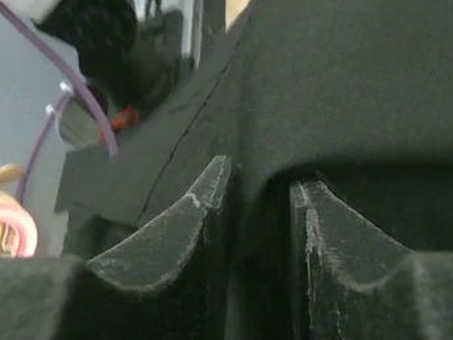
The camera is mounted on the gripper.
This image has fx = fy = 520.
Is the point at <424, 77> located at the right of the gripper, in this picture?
Yep
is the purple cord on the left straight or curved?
it's curved, bending as it runs down the left side.
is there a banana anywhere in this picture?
no, there isn't one
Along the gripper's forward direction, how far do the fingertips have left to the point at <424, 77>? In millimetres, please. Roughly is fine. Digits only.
20
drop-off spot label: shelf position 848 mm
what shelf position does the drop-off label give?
the label gives a shelf position of 848 mm.
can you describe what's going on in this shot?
a pair of dark gripper fingers reaches in from the bottom, right up against a big dark, fabric-like surface. off to the left there's a thin purple cord or tube, a bit of something red, and a round pinkish thing at the edge, all fairly blurry.
